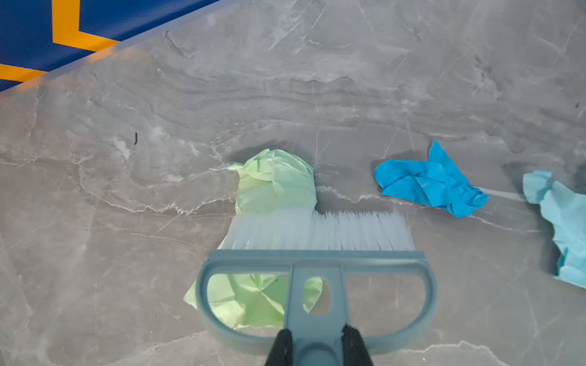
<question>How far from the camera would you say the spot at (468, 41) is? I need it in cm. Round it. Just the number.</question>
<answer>21</answer>
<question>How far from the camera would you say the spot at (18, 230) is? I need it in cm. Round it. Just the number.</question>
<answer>24</answer>
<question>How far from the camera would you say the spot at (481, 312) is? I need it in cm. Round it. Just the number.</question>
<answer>16</answer>
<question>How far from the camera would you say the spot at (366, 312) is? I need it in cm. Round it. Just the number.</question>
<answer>17</answer>
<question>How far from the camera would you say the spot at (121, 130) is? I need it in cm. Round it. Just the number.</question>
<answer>25</answer>
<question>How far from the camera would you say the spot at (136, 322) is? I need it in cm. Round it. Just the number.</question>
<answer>20</answer>
